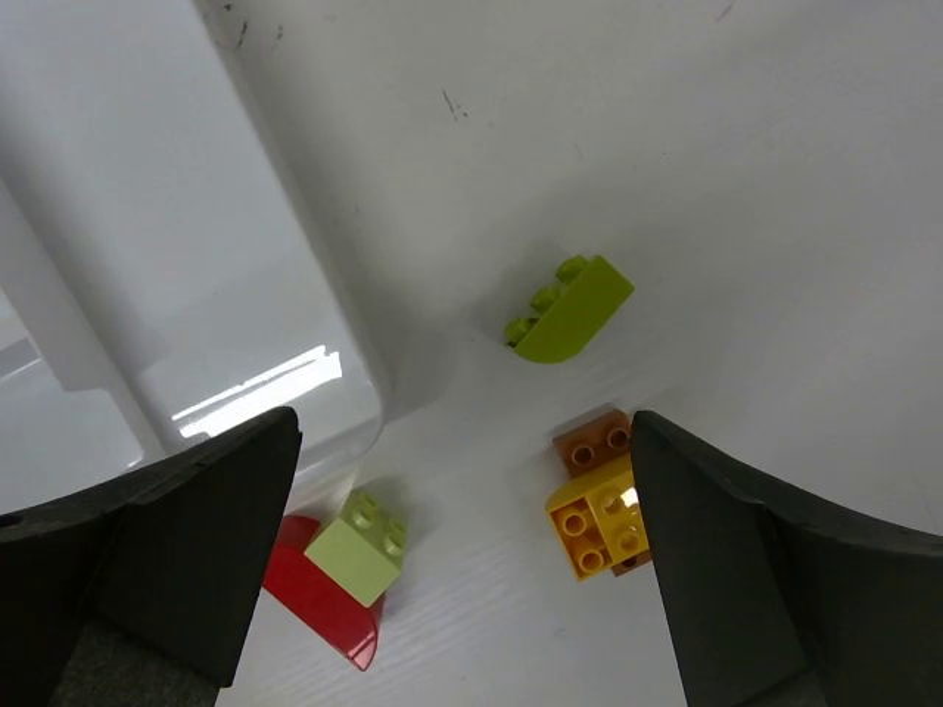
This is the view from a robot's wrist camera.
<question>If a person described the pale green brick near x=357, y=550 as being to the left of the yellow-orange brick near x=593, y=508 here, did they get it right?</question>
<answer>yes</answer>
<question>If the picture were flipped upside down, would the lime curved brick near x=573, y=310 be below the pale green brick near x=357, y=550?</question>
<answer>yes</answer>
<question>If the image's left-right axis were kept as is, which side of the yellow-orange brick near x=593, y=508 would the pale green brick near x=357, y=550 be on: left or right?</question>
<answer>left</answer>
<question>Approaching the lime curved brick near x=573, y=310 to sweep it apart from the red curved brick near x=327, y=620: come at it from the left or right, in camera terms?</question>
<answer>left</answer>
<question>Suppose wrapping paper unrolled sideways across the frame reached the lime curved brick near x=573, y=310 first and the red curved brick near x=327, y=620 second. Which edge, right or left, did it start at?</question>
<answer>right</answer>
